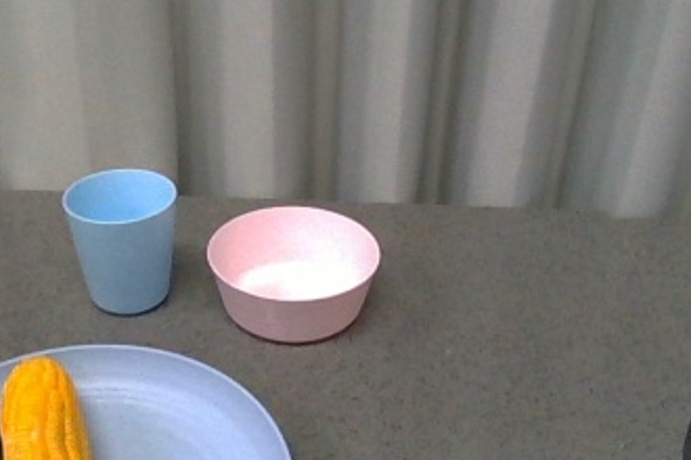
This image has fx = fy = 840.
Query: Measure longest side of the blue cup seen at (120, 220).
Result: 10.7 cm, roughly.
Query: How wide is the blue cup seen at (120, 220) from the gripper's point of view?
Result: 6.7 cm wide.
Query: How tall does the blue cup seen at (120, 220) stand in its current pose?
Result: I'd say 8.2 cm.
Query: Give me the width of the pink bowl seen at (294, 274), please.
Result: Close to 11.2 cm.
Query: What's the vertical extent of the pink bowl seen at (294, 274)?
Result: Its top is 4.2 cm up.
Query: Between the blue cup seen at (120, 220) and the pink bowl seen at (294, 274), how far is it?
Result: 13.6 cm or so.
